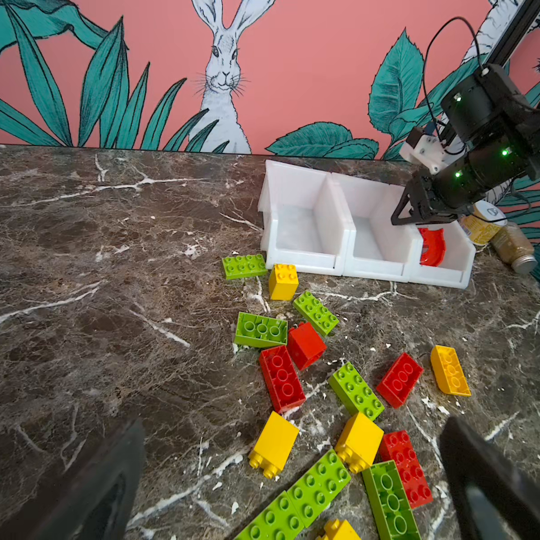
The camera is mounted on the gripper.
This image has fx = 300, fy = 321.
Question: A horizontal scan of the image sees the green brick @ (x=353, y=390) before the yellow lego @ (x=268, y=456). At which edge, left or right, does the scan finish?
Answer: Left

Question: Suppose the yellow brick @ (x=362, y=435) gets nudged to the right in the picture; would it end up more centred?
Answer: No

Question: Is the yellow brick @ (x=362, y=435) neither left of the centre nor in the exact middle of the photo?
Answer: Yes

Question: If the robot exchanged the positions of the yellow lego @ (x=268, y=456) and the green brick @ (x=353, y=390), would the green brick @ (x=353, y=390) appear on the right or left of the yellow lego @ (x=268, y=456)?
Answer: Left

